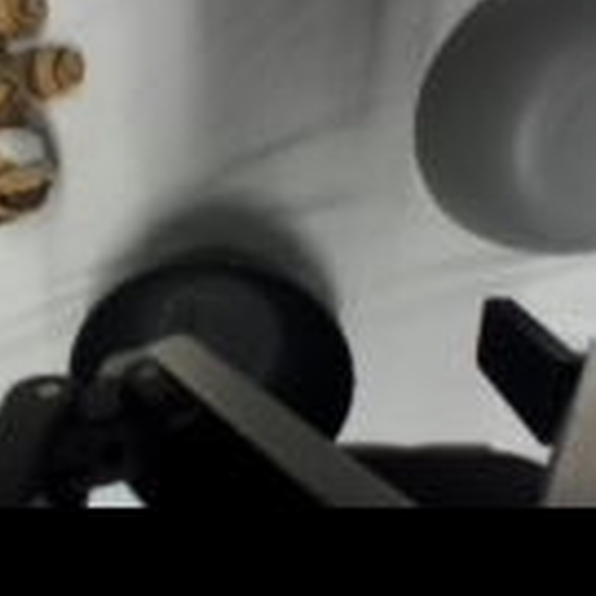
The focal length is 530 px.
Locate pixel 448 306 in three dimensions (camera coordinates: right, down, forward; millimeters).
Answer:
(103, 5, 392)

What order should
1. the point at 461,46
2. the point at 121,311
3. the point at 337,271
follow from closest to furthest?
the point at 461,46 < the point at 121,311 < the point at 337,271

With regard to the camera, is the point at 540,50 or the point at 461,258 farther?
the point at 461,258

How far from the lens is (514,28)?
11.06 inches

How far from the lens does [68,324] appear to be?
0.366 metres

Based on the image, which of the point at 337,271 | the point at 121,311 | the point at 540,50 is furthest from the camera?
the point at 337,271

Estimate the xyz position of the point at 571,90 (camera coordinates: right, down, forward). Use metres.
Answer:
(0.137, -0.105, 0.277)

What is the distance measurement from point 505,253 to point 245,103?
0.202 metres

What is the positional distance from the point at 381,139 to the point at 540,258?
5.50 inches

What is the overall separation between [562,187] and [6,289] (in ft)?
1.145

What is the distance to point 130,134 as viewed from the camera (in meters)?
0.314

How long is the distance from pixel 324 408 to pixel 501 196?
169 mm

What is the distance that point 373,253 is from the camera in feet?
1.206

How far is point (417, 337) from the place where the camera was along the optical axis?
400mm

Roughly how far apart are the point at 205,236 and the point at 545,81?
21.1cm

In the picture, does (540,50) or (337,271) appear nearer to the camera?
(540,50)

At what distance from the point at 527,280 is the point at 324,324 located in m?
0.151

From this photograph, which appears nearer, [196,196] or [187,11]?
[187,11]

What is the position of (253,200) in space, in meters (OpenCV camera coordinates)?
(-0.029, -0.063, 0.342)

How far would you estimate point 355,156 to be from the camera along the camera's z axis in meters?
0.337

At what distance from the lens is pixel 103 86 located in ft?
0.982

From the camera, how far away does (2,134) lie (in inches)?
10.65

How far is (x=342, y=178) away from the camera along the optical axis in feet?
1.124
